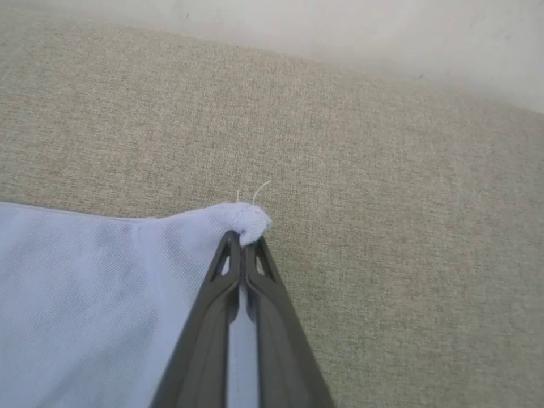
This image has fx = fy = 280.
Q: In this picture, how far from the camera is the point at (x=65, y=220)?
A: Close to 5.2 in.
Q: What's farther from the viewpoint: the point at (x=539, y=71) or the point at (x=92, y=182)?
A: The point at (x=539, y=71) is further.
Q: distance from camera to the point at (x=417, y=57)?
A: Roughly 12.4 in.
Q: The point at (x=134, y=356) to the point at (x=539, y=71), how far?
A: approx 17.9 in
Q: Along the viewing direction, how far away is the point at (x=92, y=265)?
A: It's roughly 5.0 in from the lens.
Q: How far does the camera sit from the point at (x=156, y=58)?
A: Close to 7.2 in.
